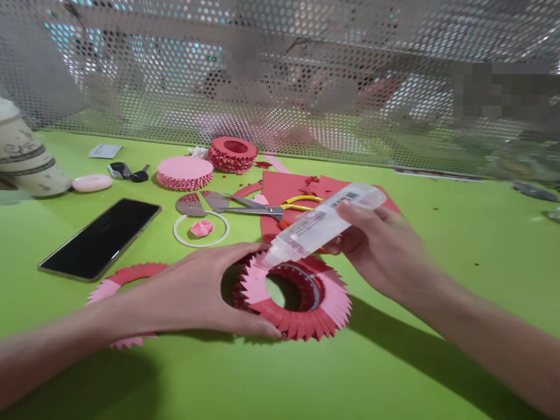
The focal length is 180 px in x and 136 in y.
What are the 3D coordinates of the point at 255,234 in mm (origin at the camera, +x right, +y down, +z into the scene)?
(-42, 54, 306)

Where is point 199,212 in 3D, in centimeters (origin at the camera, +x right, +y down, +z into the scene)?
(-13.8, 0.6, 29.6)

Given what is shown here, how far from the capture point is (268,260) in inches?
7.70

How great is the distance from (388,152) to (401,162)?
2.28 inches

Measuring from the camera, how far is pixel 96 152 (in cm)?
32.4

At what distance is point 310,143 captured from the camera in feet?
2.02

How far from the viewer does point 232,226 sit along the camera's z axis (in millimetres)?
302

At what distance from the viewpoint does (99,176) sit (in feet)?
0.86

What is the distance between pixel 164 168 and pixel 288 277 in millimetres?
325

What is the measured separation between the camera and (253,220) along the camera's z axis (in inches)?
12.77

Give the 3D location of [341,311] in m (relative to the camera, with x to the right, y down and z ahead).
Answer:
(0.054, 0.127, 0.197)

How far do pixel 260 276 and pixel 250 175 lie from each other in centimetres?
31.5

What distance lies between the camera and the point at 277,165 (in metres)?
0.50

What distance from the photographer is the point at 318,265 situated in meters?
0.23

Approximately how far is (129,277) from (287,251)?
0.642 feet

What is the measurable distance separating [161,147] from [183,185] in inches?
8.41

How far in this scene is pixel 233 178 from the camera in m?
0.41
